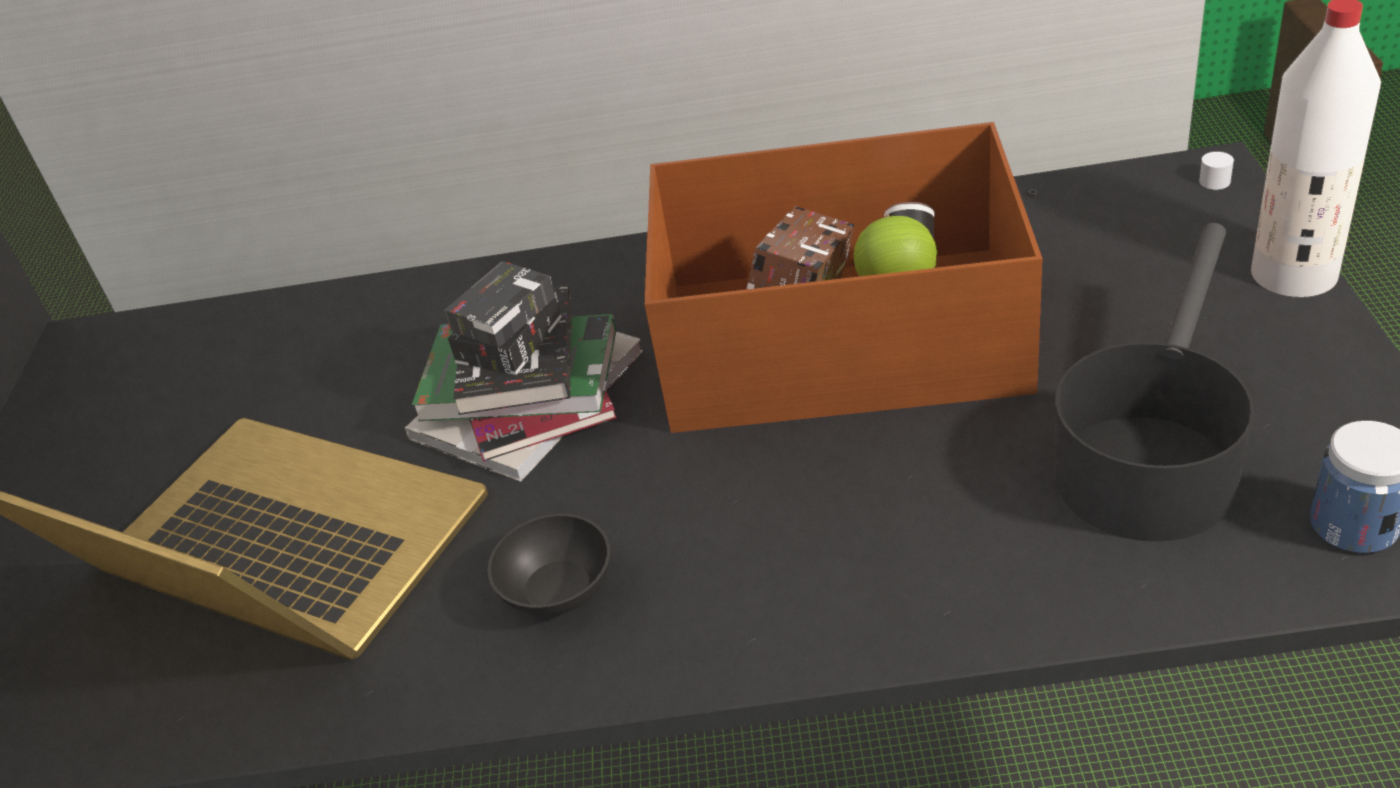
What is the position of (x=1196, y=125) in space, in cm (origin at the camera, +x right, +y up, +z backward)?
(114.8, 62.1, -307.5)

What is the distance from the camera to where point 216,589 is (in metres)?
1.12

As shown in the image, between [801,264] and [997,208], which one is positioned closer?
[801,264]

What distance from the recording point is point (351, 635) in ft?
4.03

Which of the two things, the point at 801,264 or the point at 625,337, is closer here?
the point at 801,264

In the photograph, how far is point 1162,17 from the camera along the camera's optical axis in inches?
69.21

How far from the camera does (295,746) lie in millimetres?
1156

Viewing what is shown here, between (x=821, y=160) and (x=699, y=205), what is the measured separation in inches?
5.80

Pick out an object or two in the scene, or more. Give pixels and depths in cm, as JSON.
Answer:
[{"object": "jar", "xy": [1359, 488], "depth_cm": 110.8}, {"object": "cylinder", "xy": [1216, 170], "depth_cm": 157.5}]

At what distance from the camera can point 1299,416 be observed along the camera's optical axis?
129.0 cm

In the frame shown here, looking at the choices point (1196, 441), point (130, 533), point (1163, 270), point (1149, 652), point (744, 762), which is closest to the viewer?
point (1149, 652)

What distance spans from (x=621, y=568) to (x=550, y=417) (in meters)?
0.21

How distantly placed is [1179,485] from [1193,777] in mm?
868

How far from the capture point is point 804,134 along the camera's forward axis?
1837mm

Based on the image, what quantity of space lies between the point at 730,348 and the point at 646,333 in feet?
0.75

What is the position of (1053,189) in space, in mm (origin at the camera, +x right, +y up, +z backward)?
(435, 252, -1638)

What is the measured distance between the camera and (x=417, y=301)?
5.388ft

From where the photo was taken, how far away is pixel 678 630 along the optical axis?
1195 millimetres
